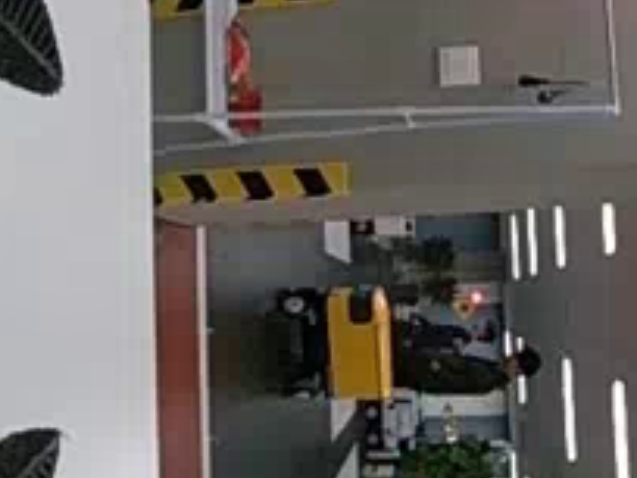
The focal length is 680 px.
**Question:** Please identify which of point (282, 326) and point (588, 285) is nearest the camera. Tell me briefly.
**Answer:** Point (282, 326), I think.

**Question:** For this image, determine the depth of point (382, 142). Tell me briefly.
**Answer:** Around 2.15 metres.

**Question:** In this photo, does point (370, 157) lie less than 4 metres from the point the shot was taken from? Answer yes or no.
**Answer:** yes

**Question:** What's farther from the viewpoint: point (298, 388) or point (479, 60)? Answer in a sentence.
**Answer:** Point (298, 388) is the more distant one.

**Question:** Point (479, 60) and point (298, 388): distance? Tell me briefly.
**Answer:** Somewhere around 3.08 metres.

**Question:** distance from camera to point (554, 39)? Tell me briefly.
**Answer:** About 2.09 metres from the camera.

